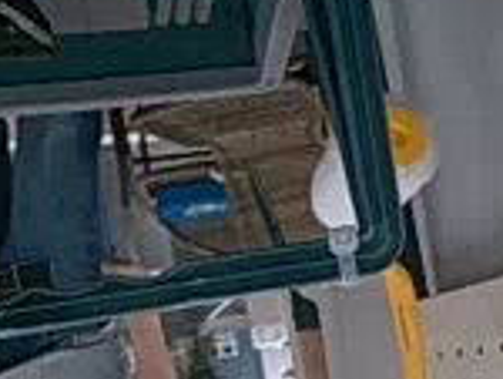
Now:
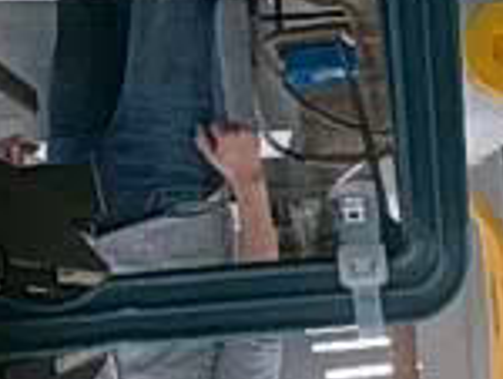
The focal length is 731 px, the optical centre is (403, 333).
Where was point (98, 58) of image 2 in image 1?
out of view
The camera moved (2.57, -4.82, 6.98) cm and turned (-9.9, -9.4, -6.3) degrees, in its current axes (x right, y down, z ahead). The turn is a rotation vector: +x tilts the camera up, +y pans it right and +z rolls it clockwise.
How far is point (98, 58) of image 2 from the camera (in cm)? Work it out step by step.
Match in image 1: out of view, so can't triangulate
Depth ≈ 111.0 cm
